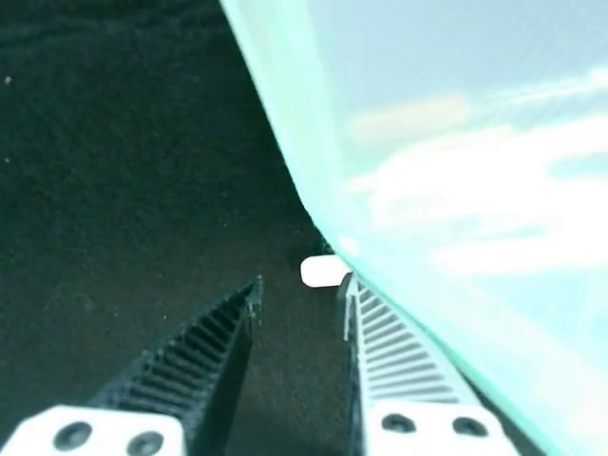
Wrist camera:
Camera-to-pixel <144, 18> range (millimeters)?
140 mm
Camera-to-pixel <281, 358> range (millimeters)?
170 mm
Camera-to-pixel <71, 200> range (millimeters)?
155 mm
Camera-to-pixel <496, 92> range (millimeters)?
145 mm
Camera-to-pixel <273, 233> range (millimeters)?
158 mm
Camera-to-pixel <270, 84> range (millimeters)?
147 mm
what depth is pixel <57, 170> at
Measure in millimeters.
153 mm
